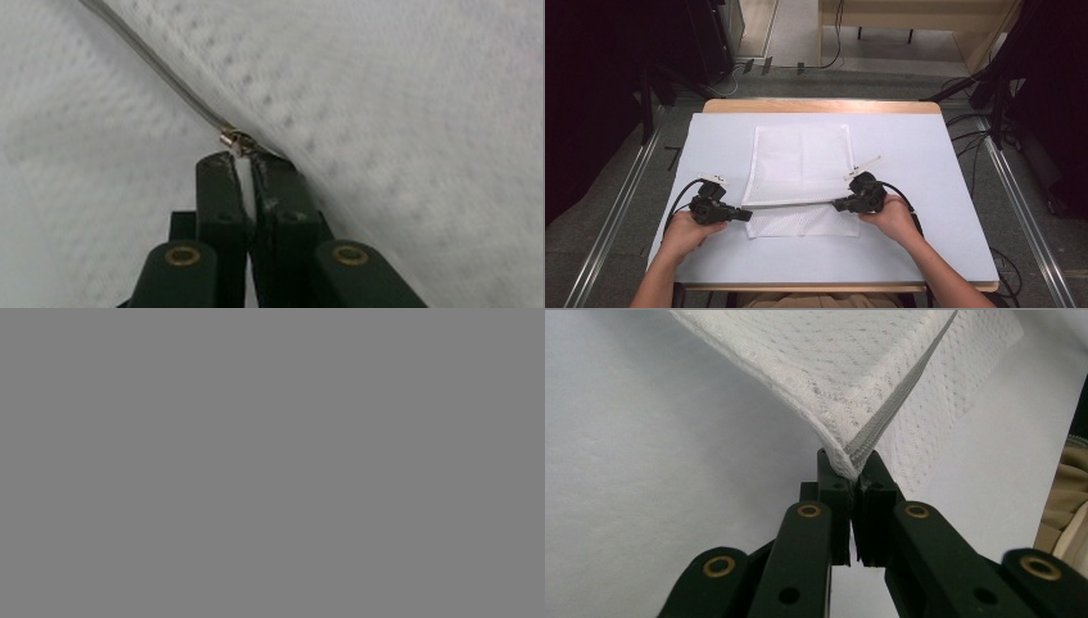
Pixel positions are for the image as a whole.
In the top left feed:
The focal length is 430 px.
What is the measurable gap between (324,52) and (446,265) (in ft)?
0.246

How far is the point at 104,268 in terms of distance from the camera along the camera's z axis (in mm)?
123

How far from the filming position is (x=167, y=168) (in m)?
0.135

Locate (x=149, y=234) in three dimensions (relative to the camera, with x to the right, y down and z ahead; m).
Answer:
(-0.037, 0.024, 0.124)

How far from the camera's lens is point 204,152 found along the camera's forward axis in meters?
0.134

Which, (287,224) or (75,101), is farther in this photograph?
(75,101)

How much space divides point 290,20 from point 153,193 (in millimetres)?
78

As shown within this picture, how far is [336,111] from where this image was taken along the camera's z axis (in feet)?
0.370

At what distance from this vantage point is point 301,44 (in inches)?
5.50

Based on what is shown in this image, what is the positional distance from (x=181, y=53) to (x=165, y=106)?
2.8 centimetres

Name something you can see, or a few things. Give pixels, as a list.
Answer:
- mesh (438,87)

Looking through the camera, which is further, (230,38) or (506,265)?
(230,38)

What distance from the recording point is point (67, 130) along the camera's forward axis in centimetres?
15.4

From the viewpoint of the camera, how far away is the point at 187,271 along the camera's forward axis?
0.064m

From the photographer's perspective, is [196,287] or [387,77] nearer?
[196,287]

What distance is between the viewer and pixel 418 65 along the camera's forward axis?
14.9 centimetres

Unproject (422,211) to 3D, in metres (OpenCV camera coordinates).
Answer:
(0.033, 0.013, 0.100)

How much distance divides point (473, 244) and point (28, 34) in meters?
0.179
